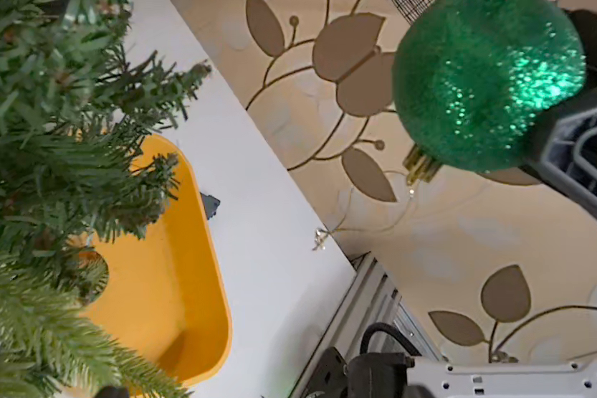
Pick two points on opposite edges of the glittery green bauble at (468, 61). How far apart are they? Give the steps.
Physical size ≈ 4.5 cm
Edge pixels: (417, 19), (536, 116)
Size in the image = √((536 − 417)² + (116 − 19)²) = 154 px
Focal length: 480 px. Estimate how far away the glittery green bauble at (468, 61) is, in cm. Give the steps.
Depth = focal length × physical size / size in the image = 480 × 4.5 / 154 = 14.0 cm
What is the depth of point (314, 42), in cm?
76.2
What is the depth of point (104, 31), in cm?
13.2
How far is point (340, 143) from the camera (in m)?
0.795
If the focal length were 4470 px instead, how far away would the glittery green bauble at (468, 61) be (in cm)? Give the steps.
Depth = focal length × physical size / size in the image = 4470 × 4.5 / 154 = 130.6 cm
